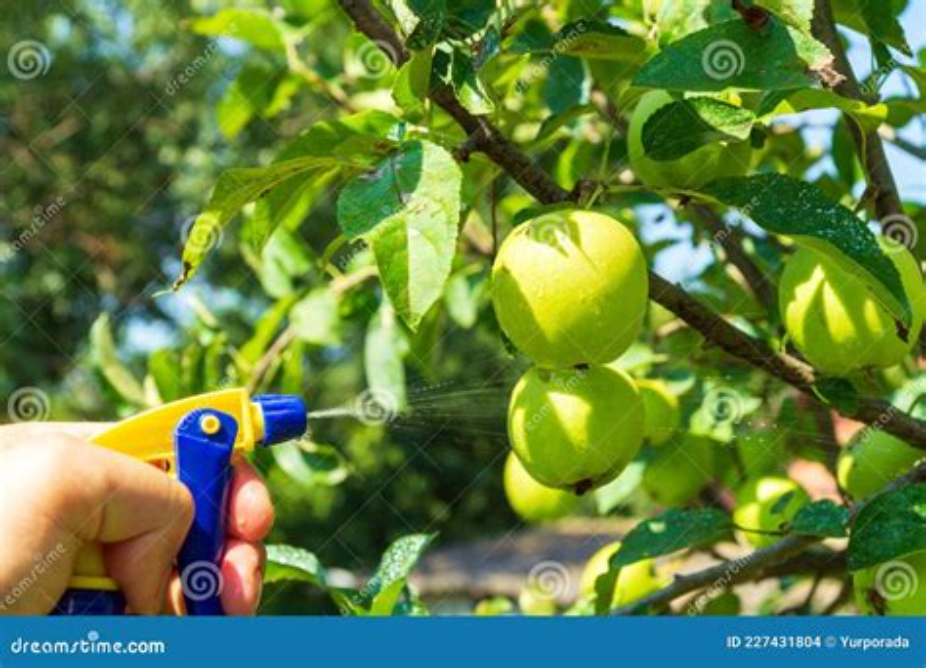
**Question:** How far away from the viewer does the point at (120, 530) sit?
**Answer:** That's 0.741 m.

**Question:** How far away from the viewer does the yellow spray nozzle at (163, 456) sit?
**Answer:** That's 0.800 m.

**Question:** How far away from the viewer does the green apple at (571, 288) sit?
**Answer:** That's 0.781 m.

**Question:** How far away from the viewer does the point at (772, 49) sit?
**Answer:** That's 0.798 m.

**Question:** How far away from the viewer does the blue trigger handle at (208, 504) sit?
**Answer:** That's 0.787 m.

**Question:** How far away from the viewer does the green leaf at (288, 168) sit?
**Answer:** That's 0.802 m.

